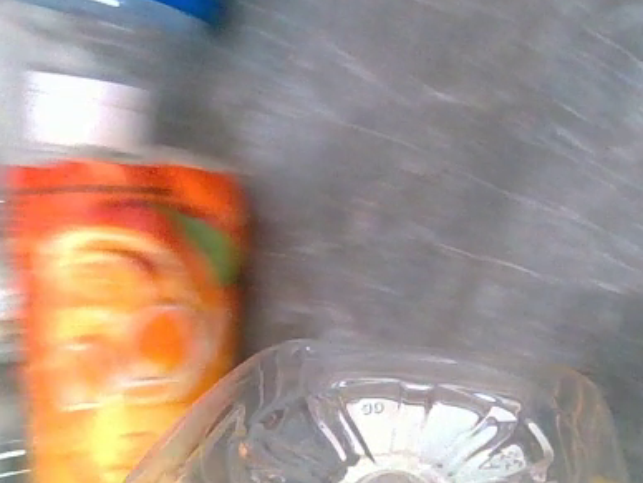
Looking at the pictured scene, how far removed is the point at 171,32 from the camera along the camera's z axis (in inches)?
7.78

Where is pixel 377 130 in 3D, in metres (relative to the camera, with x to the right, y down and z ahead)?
(0.016, -0.031, 0.186)

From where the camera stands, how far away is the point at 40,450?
0.174m

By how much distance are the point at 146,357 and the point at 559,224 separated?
0.110m

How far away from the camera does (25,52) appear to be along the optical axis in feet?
0.776

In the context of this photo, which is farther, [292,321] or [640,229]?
[292,321]

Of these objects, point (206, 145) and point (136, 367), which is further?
point (206, 145)

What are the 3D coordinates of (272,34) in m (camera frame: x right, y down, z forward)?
(-0.015, -0.065, 0.208)

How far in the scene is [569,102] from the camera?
15.5 cm

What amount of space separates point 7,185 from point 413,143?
0.355ft

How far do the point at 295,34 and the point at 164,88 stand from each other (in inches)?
2.19

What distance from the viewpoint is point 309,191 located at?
0.200 metres

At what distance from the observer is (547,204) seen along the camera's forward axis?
157mm

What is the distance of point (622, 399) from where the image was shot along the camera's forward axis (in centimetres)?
14.6

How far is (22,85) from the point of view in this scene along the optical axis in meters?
0.232

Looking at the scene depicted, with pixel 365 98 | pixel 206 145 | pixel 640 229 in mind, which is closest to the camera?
pixel 640 229

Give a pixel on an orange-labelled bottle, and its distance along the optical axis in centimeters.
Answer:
[125,334], 16.8 centimeters

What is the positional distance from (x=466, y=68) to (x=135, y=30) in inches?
3.69
